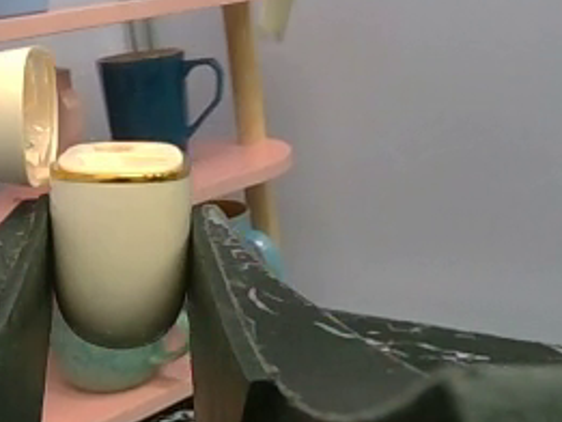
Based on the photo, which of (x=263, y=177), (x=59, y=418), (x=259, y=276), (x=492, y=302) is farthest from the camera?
(x=492, y=302)

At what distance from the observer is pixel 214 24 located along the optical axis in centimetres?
93.9

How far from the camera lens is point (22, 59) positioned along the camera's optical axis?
0.401 ft

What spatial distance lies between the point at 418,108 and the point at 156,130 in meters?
0.283

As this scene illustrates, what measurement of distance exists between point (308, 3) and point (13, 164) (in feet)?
2.729

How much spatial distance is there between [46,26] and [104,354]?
28.4 centimetres

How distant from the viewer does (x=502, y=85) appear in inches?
33.40

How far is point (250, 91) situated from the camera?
0.868 meters

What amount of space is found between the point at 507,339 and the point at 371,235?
0.600ft

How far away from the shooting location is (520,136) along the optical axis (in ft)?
2.811

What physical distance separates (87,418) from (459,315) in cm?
42.7

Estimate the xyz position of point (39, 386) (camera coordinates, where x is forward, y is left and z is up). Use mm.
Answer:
(117, 34, -25)

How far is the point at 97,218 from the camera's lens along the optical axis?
12.0 centimetres

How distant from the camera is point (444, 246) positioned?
3.049 ft

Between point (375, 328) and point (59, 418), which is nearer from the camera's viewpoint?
point (59, 418)

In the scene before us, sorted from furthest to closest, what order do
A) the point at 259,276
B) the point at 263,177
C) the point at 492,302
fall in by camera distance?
the point at 492,302 > the point at 263,177 > the point at 259,276

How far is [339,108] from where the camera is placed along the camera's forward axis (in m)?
0.941

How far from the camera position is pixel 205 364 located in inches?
4.12

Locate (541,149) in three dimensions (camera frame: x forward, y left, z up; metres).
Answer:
(0.851, -0.243, 0.061)

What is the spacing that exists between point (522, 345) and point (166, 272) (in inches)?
30.22

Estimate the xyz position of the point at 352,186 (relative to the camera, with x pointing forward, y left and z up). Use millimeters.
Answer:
(963, -76, 29)

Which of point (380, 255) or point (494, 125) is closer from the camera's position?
point (494, 125)
